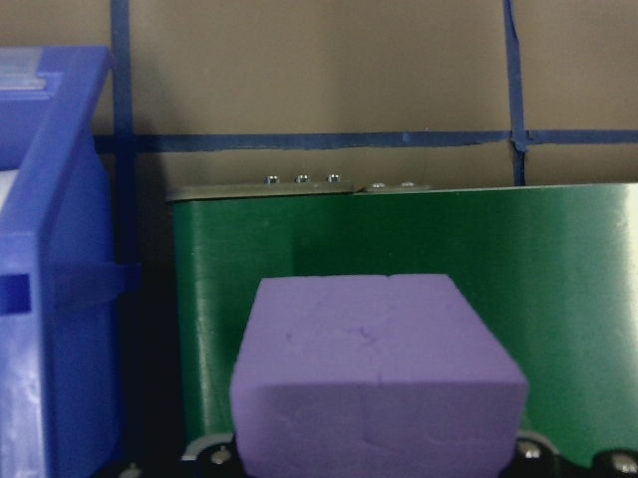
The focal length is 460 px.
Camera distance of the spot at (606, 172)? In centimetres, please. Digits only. 31.1
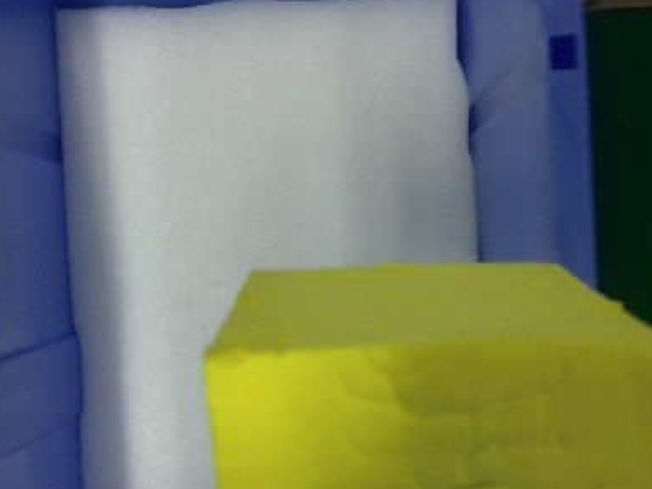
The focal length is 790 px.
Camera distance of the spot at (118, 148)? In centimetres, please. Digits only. 32.8
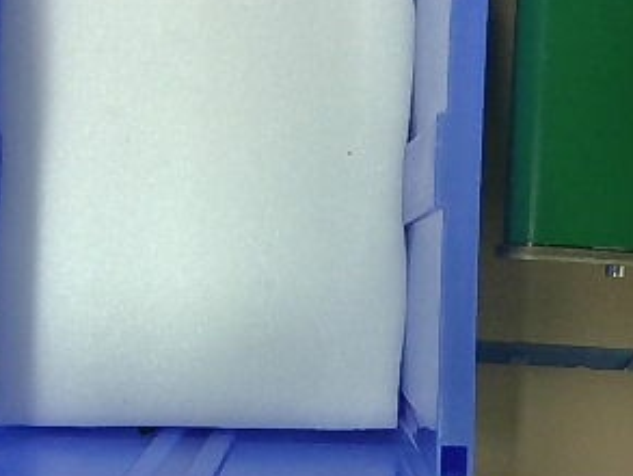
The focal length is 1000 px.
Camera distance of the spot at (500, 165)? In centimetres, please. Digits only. 42.8
